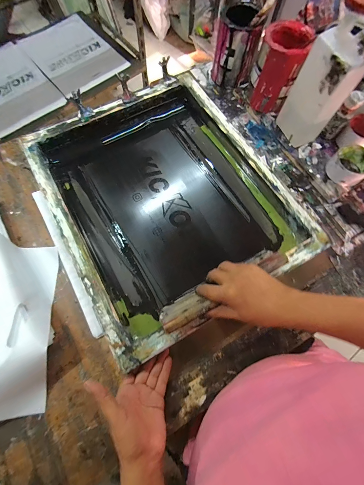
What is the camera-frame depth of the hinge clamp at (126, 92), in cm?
55.9
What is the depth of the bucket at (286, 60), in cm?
54.2
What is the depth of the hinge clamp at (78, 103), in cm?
54.0
